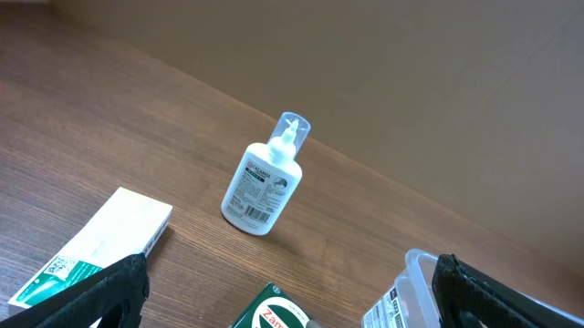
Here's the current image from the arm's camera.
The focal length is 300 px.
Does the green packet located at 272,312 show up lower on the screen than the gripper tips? yes
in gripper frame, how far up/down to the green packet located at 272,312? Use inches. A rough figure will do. 6 in down
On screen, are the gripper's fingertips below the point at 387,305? no
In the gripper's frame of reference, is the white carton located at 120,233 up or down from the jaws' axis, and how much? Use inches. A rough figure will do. 3 in down
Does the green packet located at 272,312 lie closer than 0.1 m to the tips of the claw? no
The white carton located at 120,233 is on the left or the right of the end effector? left
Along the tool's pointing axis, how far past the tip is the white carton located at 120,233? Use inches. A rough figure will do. ~5 in
